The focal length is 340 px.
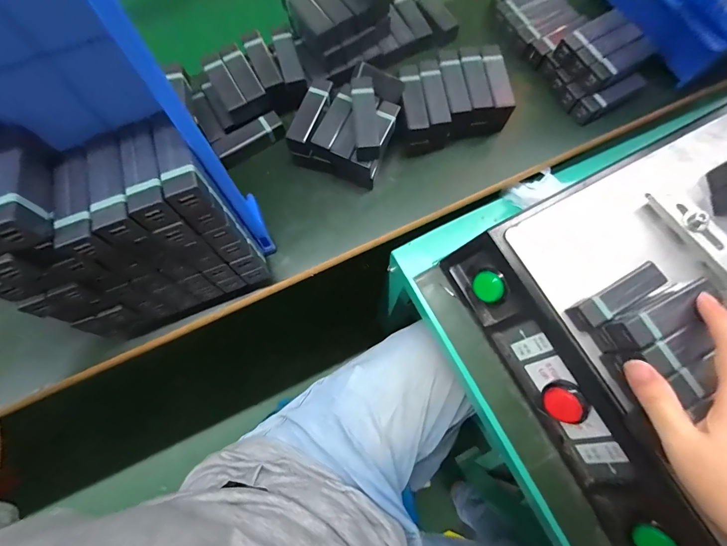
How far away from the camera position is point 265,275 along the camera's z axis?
37.3 centimetres

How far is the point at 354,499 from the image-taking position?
0.434 m

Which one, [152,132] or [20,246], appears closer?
[20,246]

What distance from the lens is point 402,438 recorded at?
1.573 ft

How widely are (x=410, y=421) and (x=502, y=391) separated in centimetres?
14.2

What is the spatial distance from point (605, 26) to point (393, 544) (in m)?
0.701

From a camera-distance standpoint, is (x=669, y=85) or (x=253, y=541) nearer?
(x=253, y=541)

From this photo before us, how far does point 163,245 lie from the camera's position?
27.9 centimetres

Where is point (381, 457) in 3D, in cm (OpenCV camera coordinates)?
(2.5, 25.1, 45.9)

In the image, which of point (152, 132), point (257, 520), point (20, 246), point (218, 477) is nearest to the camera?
point (20, 246)

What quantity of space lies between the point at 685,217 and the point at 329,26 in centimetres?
43.5

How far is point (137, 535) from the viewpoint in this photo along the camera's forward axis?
0.235 m

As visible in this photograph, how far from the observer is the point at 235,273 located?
35.1 cm

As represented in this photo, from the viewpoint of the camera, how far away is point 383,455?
0.460 m

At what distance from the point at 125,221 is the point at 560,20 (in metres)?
0.579

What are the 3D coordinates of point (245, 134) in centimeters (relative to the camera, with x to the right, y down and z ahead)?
(-14.8, -17.4, 42.4)

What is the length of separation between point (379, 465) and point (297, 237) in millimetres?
323

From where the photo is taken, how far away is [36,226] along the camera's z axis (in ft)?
0.726

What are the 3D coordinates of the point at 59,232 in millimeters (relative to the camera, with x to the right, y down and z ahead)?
(-209, -28, 232)

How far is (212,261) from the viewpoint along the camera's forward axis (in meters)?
0.319

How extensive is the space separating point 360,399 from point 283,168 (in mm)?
330

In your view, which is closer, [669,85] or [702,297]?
[702,297]

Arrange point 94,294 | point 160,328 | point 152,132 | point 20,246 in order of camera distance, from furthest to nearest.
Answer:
point 160,328 > point 94,294 > point 152,132 > point 20,246
